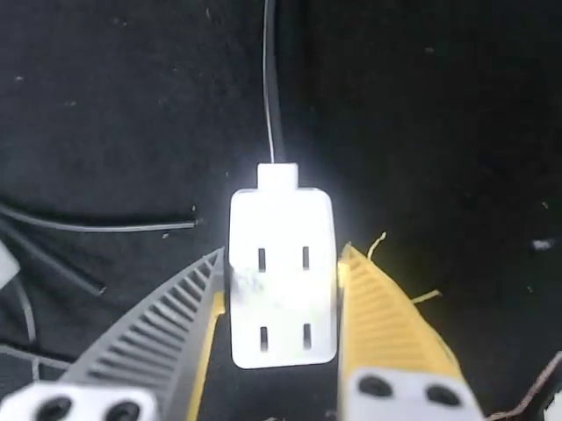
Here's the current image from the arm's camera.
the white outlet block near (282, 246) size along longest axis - 60 millimetres
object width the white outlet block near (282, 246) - 31 millimetres
